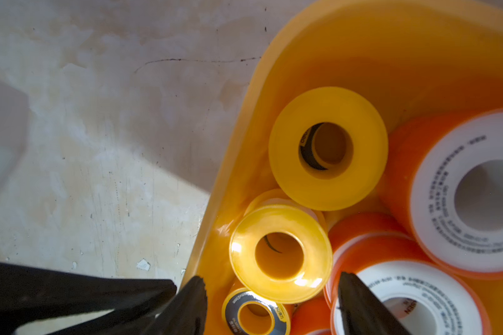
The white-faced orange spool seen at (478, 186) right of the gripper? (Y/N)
Y
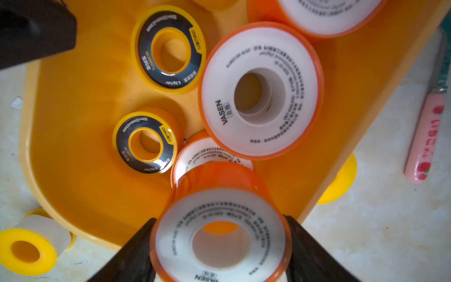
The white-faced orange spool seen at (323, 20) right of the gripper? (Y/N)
Y
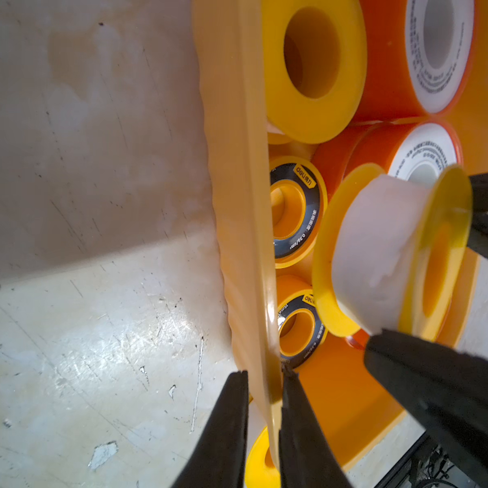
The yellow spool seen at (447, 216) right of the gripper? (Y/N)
Y
